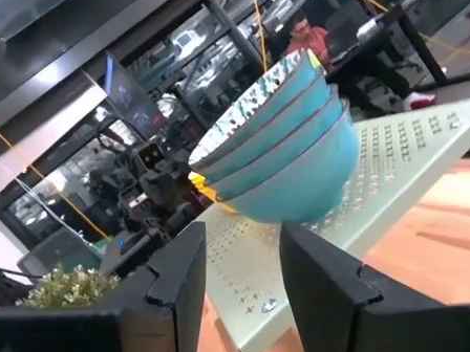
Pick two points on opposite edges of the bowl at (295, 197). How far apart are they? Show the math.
Actual size ≈ 8.7 cm
Opposite edges: (253, 219), (358, 144)
Size in the image = √((358 - 253)² + (219 - 144)²) = 129 px
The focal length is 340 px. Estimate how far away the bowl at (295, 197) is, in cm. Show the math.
Distance from the camera = focal length × actual size / size in the image = 340 × 8.7 / 129 = 22.9 cm
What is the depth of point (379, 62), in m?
3.237
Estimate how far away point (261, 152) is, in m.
0.205
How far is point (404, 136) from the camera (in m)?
0.261
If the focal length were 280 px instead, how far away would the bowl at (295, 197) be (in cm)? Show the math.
Distance from the camera = focal length × actual size / size in the image = 280 × 8.7 / 129 = 18.9 cm
